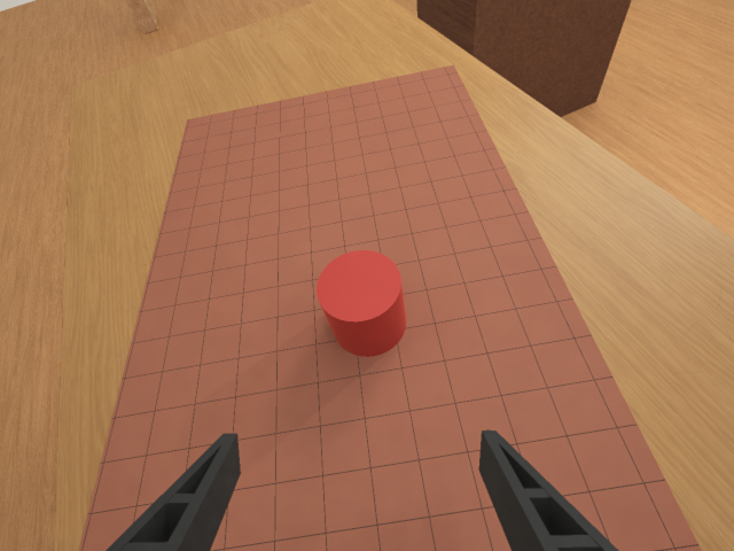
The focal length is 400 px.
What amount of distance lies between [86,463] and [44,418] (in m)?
1.081

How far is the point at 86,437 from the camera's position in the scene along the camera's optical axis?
11.84 inches

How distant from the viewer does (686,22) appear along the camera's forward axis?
1.763 metres

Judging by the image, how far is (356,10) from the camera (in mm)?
669

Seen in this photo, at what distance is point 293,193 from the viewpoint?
42.6cm

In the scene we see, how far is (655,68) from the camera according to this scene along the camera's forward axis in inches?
63.18

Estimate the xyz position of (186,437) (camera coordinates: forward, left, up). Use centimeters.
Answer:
(28.9, 13.1, -11.7)

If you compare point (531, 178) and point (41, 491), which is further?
point (41, 491)

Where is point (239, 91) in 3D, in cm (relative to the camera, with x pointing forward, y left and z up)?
(56.9, 18.2, 26.2)

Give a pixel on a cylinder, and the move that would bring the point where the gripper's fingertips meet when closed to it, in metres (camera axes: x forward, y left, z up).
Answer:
[362, 302], offset (0.160, 0.001, 0.030)

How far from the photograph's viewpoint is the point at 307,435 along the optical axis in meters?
0.278

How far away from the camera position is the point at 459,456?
25.7 centimetres

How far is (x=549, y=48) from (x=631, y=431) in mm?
1352

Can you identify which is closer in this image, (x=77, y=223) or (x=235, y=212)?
(x=235, y=212)

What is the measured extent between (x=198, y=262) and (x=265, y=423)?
0.179 meters

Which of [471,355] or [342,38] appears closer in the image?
[471,355]

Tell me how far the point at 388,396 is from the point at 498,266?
0.143 metres

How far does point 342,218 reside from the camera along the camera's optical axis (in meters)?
0.394
